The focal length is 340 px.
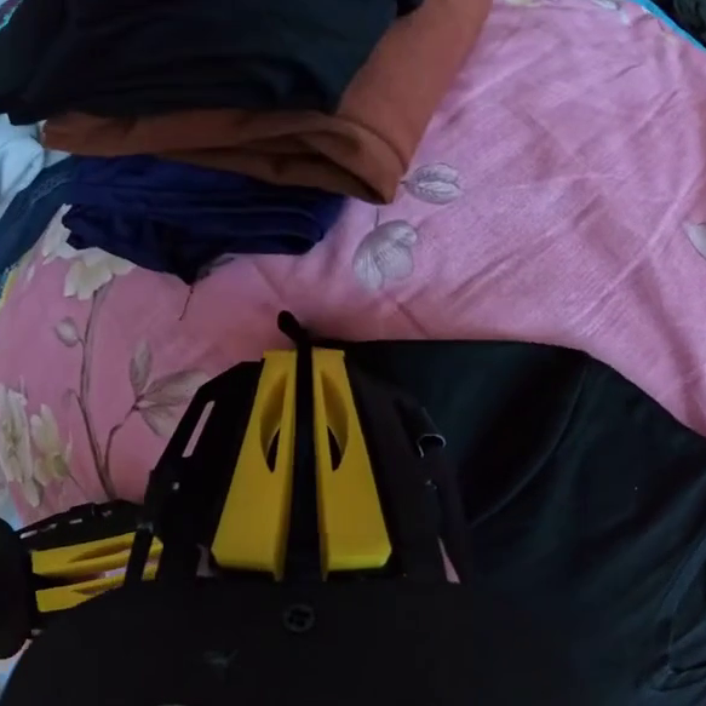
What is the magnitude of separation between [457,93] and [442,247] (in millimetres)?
115

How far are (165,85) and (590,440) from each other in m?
0.267

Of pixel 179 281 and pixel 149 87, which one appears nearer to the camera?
pixel 149 87

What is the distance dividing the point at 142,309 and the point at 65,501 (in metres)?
0.199

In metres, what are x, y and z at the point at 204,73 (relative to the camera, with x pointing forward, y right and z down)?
(0.100, -0.056, -0.114)

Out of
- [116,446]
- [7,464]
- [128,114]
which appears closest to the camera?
[128,114]

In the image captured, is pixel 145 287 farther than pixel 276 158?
Yes

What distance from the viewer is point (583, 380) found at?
0.154 meters

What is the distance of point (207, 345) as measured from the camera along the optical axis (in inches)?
8.13

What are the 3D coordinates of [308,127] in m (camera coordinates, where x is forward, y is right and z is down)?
(0.136, -0.018, -0.104)

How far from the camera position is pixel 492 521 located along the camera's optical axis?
6.29 inches

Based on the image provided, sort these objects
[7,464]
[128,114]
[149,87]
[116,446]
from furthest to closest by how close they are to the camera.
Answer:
1. [7,464]
2. [116,446]
3. [128,114]
4. [149,87]

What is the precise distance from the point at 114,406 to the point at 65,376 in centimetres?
7.6

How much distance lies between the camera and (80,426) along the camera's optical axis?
8.61 inches

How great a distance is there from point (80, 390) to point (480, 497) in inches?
11.93

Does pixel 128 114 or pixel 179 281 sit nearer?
pixel 128 114

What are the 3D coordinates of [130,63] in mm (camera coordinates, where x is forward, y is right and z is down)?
(88, -87, -122)

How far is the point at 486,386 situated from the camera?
0.551 ft

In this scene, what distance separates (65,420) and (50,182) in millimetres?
279

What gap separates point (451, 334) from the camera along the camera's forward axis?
17.8 centimetres

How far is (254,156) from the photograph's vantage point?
189 mm

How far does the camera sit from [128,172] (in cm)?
22.2

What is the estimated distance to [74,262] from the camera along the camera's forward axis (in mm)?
245
